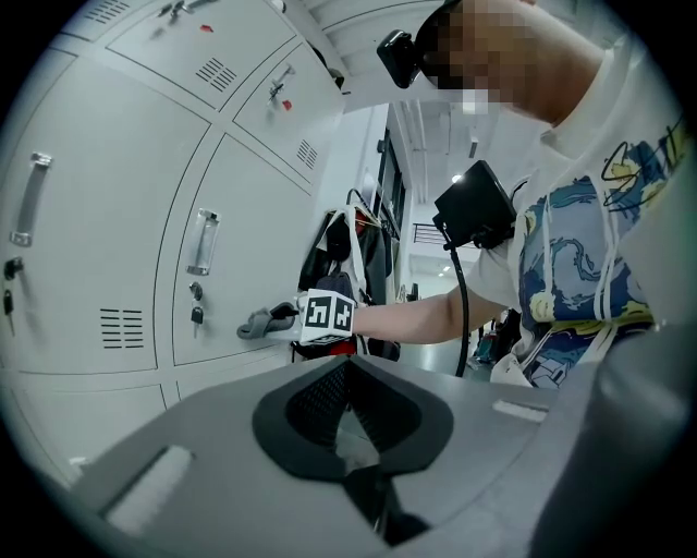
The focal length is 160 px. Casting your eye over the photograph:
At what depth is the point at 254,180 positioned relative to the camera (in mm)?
277

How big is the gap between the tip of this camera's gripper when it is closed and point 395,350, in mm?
1497

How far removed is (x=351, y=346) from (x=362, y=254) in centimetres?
67.6

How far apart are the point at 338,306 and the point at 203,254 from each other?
24.9cm

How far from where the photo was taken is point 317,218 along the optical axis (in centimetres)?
114.2

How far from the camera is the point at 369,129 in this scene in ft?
5.191

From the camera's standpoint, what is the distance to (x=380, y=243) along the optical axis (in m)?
1.253

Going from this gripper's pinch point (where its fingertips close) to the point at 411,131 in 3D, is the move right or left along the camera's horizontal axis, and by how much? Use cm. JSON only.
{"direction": "right", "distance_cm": 146.4}

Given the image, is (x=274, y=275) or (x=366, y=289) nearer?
(x=274, y=275)

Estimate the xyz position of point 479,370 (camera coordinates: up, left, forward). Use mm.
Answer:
(-1286, -1807, 1733)

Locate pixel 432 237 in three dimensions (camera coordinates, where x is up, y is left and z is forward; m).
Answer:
(1.369, -2.892, 5.208)

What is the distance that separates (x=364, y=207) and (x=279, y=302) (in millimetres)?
1101

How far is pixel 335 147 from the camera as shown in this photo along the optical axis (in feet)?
3.818

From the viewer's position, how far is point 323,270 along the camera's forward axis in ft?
3.641

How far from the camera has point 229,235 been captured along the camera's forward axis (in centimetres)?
26.1

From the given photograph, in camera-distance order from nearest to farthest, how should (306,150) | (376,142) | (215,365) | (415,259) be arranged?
(215,365)
(306,150)
(376,142)
(415,259)

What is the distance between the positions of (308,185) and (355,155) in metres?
1.439

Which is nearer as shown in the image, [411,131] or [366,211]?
[366,211]

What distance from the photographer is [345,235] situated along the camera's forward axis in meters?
0.969

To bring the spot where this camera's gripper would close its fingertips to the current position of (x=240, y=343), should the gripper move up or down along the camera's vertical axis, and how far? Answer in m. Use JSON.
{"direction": "down", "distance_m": 0.094}

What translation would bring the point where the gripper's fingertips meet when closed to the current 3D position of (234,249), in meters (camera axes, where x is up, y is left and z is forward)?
(0.107, 0.225, 0.165)

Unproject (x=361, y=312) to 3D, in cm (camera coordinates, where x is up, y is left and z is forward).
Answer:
(-8.0, -2.8, 36.4)

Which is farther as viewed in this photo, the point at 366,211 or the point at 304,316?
the point at 366,211

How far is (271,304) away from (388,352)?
127.6 cm

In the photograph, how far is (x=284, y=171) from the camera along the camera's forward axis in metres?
0.335

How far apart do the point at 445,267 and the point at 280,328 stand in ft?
19.959

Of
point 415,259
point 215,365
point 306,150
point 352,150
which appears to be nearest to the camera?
point 215,365
